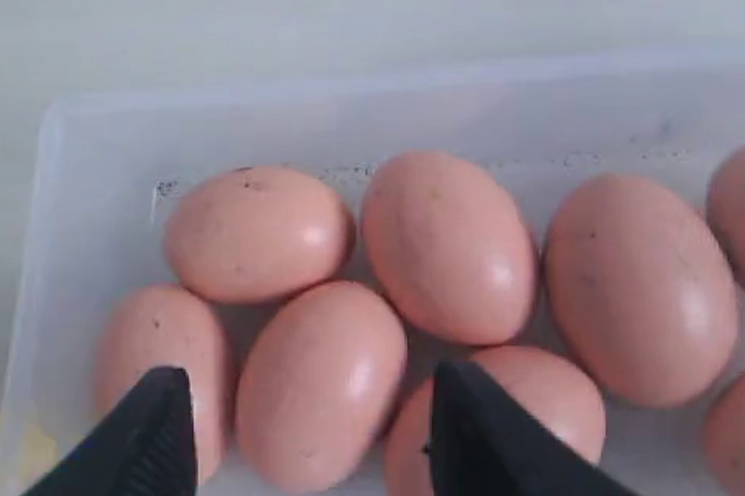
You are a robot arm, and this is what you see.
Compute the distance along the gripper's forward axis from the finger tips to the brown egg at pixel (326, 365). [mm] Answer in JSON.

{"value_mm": 68}

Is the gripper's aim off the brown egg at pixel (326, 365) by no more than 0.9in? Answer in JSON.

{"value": false}

